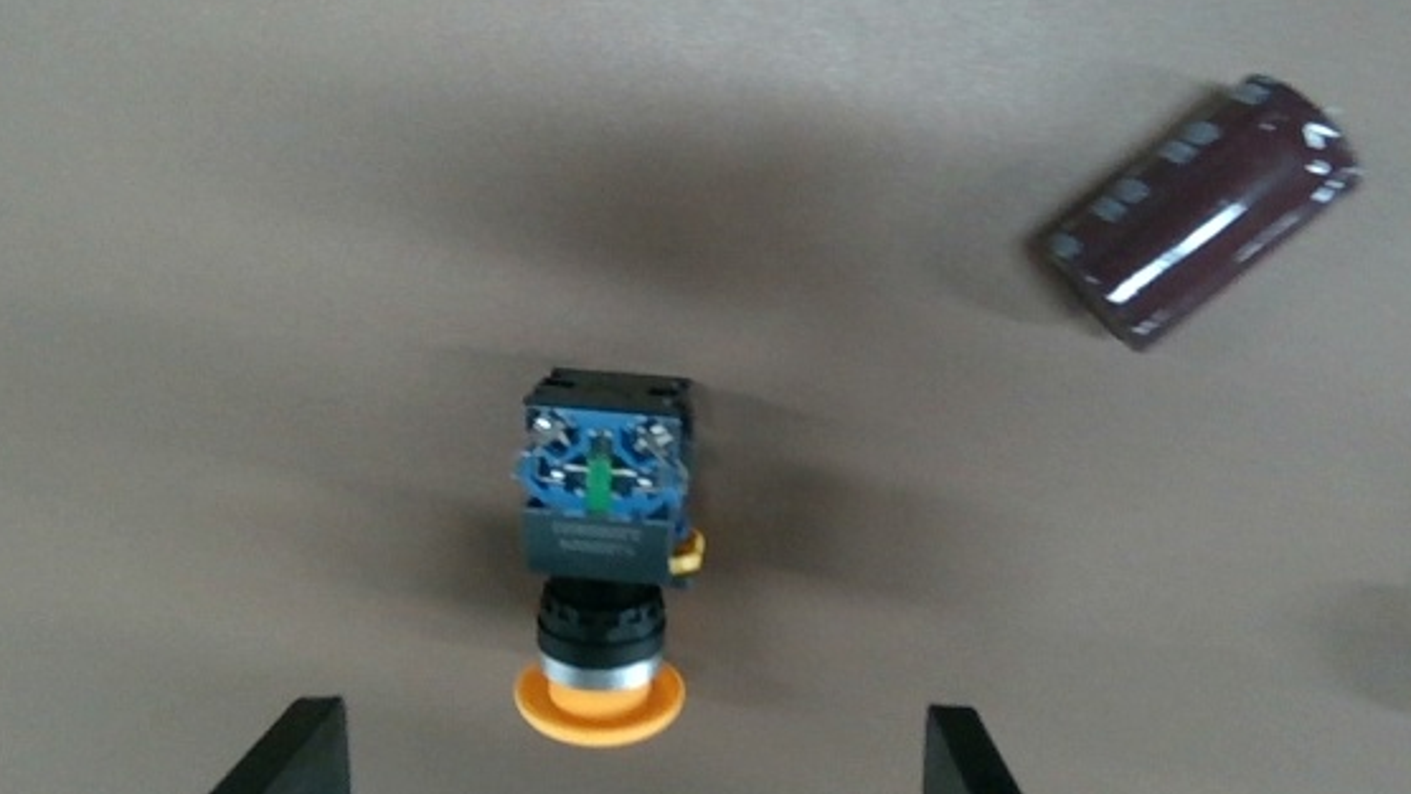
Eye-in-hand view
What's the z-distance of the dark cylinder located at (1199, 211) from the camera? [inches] Around 7.3 inches.
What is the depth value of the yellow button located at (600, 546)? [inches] Roughly 8.2 inches from the viewpoint.
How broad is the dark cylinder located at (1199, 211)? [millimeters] I'd say 31 millimeters.
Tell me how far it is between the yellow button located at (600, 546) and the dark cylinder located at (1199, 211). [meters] 0.136 meters
